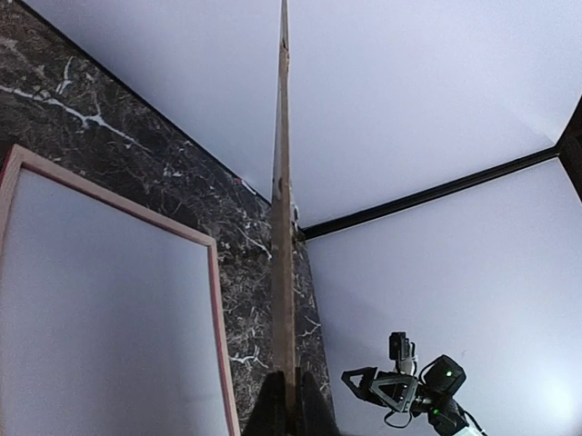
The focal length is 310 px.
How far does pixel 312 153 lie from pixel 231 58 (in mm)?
308

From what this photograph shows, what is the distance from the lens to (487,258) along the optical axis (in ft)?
2.625

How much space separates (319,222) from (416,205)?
326 millimetres

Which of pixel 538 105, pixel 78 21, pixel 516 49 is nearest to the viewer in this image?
pixel 78 21

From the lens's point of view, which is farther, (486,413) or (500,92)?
(486,413)

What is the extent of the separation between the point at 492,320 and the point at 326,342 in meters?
0.518

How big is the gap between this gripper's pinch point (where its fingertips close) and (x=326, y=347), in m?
0.903

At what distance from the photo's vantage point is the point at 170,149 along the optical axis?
474 millimetres

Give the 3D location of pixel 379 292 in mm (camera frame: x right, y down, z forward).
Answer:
(297, 224, 913)

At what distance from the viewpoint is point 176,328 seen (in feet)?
1.216

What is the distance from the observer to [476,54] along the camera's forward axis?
0.453 m

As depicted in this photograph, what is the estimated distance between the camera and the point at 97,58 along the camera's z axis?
1.193 ft

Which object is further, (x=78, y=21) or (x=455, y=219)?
(x=455, y=219)

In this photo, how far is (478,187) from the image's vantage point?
0.881 m

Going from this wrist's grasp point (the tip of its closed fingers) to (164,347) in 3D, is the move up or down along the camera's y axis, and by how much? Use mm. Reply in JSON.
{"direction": "down", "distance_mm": 101}

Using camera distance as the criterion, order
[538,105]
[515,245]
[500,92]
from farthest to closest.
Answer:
[515,245]
[538,105]
[500,92]

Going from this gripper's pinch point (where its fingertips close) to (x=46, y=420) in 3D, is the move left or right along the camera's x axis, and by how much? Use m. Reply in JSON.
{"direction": "left", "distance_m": 0.202}

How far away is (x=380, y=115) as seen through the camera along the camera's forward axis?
596mm

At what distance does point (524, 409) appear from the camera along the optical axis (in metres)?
0.590

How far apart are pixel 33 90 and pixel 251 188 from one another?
1.825 feet

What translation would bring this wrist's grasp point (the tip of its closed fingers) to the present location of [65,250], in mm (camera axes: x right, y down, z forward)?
(-218, -23, 163)

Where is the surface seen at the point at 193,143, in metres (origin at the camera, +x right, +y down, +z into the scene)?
(-0.172, -0.144, 0.570)

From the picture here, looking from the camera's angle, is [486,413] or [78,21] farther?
[486,413]

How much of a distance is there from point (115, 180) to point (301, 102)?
1.137 feet

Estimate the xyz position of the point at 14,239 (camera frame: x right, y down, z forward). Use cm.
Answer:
(-23.7, 1.8, 20.3)

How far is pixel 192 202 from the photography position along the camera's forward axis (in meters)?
0.493

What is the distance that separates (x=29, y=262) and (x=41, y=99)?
0.183m
